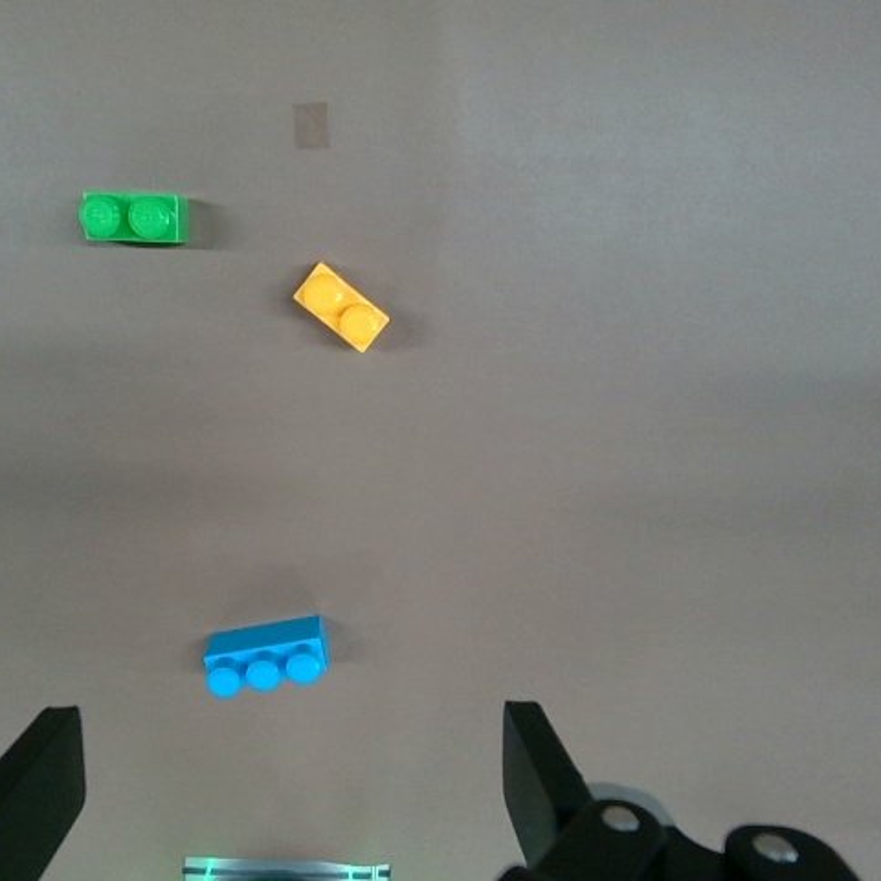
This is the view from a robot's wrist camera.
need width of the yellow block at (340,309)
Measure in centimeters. Approximately 3.2cm.
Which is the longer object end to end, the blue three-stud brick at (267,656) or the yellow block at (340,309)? The blue three-stud brick.
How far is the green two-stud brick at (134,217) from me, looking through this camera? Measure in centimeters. Approximately 46.3cm.
